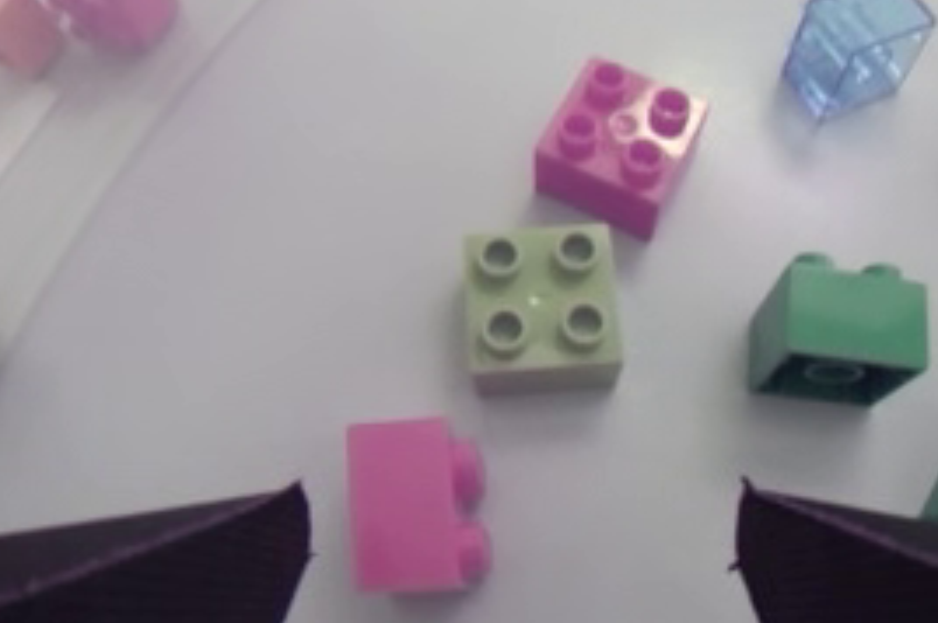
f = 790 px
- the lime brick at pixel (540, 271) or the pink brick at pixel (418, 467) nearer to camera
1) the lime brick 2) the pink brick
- 2
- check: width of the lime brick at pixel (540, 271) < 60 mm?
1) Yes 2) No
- 1
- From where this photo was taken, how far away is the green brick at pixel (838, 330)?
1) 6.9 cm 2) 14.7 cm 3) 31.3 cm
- 2
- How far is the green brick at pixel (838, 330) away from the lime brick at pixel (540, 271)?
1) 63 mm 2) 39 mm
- 1
